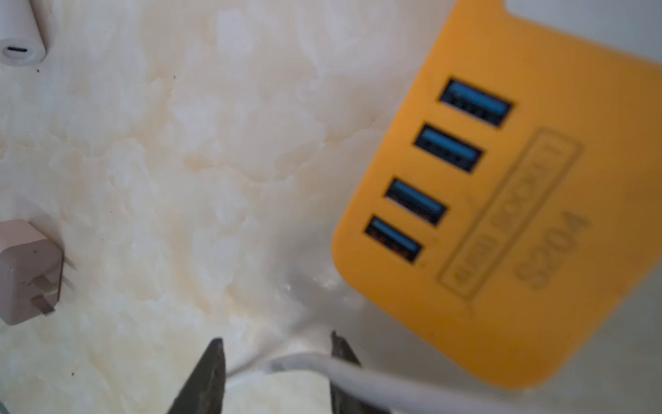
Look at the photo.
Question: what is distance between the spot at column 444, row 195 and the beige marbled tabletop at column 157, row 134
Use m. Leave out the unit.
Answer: 0.120

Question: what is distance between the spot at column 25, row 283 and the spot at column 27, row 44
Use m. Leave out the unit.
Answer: 0.121

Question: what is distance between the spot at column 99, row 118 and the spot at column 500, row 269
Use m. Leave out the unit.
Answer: 0.173

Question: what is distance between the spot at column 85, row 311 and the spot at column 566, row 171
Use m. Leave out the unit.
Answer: 0.218

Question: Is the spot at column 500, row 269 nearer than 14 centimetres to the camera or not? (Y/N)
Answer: Y

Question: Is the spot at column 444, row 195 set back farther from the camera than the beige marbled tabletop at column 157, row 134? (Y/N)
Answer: N

